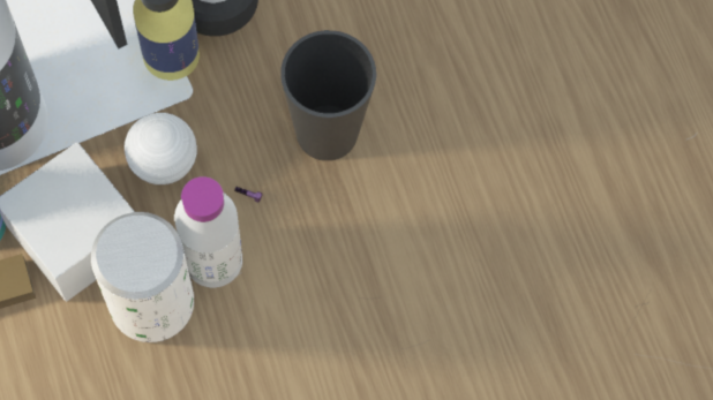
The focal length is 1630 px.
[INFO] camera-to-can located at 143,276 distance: 1.16 m
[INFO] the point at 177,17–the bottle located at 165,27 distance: 0.01 m
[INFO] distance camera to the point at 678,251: 1.31 m
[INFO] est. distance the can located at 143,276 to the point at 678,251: 0.44 m
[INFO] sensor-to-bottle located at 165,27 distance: 1.27 m
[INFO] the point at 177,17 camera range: 1.27 m
